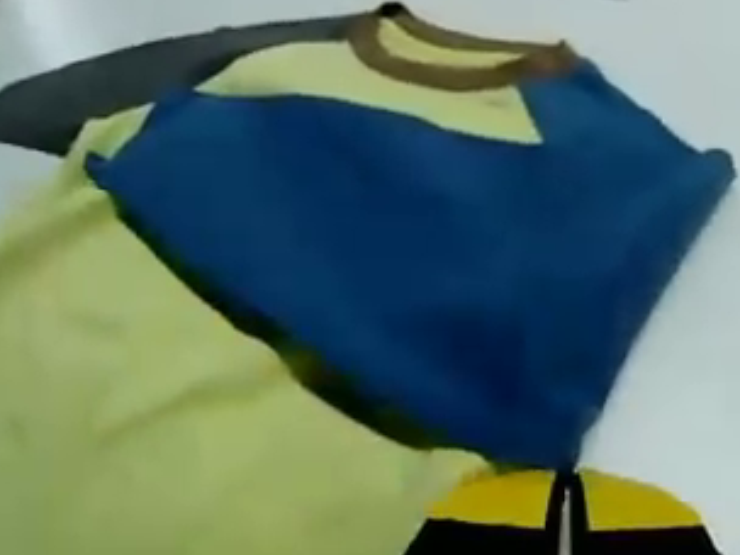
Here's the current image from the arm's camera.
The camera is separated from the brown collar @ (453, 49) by 27 cm.
